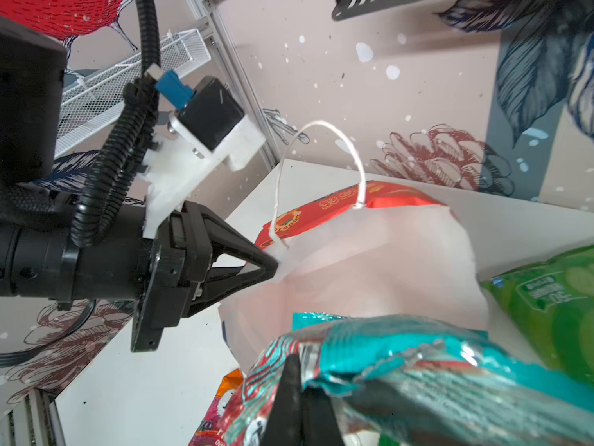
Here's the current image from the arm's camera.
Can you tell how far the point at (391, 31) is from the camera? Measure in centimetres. 41.0 cm
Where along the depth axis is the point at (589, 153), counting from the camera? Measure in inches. 14.1 in
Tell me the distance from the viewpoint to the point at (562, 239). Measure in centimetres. 37.4 cm
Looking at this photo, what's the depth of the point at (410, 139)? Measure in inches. 20.2 in
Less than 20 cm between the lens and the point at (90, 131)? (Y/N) N
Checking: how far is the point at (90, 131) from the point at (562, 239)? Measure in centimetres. 74.1 cm
